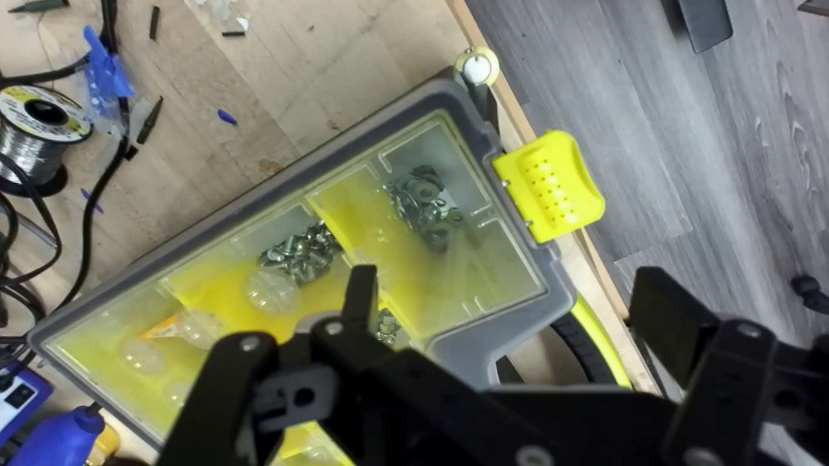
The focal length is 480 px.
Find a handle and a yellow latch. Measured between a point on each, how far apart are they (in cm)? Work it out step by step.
Handle: at (586, 343), depth ≈ 30.1 cm
Yellow latch: at (550, 188), depth ≈ 21.2 cm
Offset across the image ≈ 10.2 cm
Depth offset = 30.1 − 21.2 = 8.9 cm
Straight-line distance = √(offset across the image² + depth offset²) = √(10.2² + 8.9²) = 13.5 cm
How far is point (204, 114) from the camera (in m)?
0.325
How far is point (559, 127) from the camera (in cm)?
125.6
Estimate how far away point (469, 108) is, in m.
0.205
